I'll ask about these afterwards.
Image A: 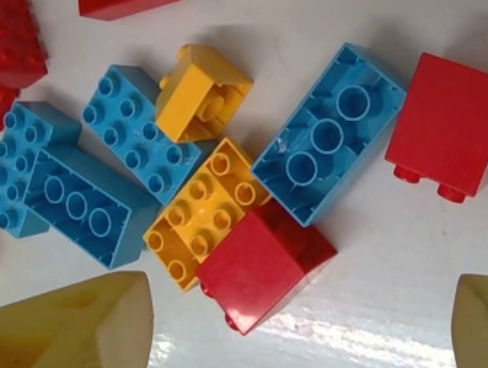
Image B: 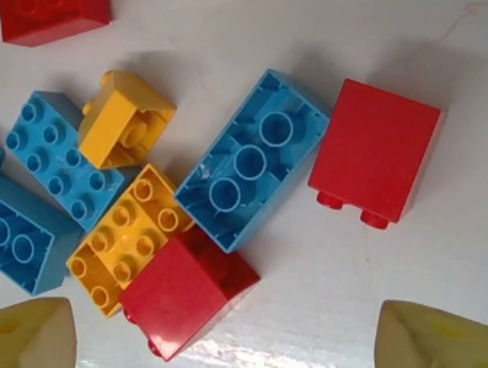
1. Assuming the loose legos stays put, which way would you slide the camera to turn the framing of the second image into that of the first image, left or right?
left
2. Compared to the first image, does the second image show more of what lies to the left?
no
